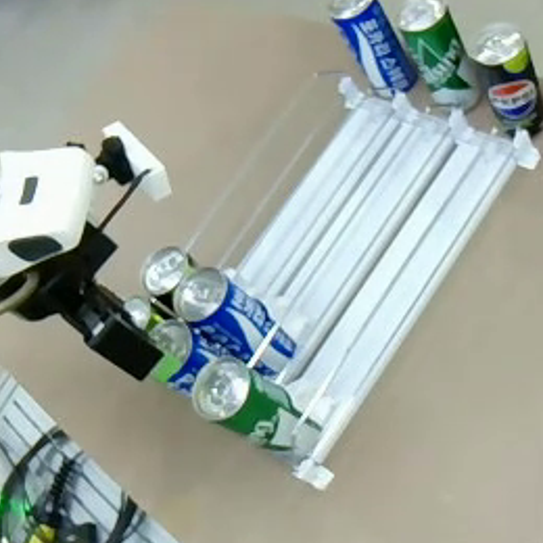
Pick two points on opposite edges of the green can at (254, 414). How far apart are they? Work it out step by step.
True size ≈ 4.8 cm
Endpoints: (244, 434), (272, 380)
Size in the image = √((272 - 244)² + (434 - 380)²) = 61 px
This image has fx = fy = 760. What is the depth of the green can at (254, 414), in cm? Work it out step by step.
Depth = focal length · true size / size in the image = 760 · 4.8 / 61 = 59.8 cm
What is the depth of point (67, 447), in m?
1.008
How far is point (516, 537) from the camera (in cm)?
58.0
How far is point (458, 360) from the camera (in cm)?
66.0
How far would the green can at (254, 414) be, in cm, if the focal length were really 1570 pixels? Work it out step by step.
Depth = focal length · true size / size in the image = 1570 · 4.8 / 61 = 123.5 cm
